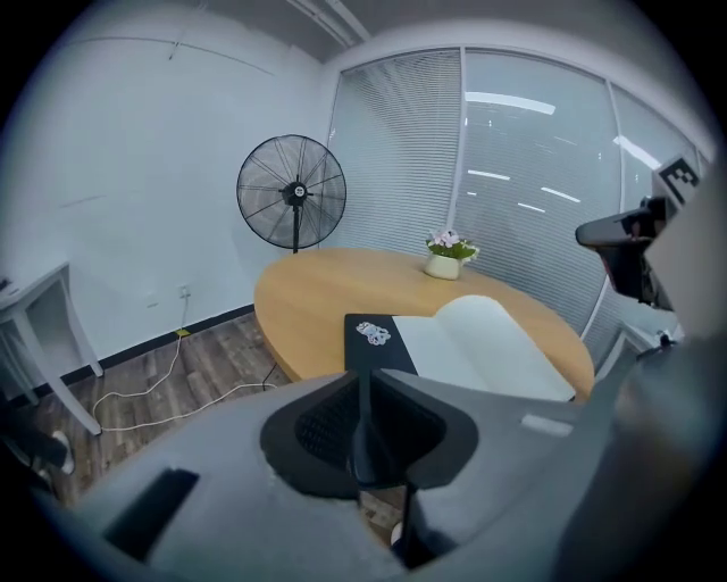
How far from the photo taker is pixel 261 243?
1288 millimetres

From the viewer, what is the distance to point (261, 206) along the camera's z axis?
0.93m

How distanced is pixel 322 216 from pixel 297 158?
44.1 cm

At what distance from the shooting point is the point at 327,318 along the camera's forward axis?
24.7cm

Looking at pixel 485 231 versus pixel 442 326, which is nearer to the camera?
pixel 442 326

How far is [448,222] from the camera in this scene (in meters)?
0.94

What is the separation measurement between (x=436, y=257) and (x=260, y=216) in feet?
3.41

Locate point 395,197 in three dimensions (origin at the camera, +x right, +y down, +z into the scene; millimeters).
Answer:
(218, -613, 1078)

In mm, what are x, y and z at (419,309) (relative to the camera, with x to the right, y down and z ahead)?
(106, 43, 316)

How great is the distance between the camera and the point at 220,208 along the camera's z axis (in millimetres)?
924

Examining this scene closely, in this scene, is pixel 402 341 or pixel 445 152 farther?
pixel 445 152

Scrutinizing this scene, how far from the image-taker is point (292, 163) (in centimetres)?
94.0

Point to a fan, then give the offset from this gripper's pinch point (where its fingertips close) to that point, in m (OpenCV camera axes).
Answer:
(292,194), offset (-0.489, -0.677, 0.916)

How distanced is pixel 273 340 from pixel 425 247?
1.07 m

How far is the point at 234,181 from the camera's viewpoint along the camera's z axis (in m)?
0.92

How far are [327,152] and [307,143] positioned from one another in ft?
0.51

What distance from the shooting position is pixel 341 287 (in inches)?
14.59

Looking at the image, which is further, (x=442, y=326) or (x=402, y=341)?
(x=442, y=326)
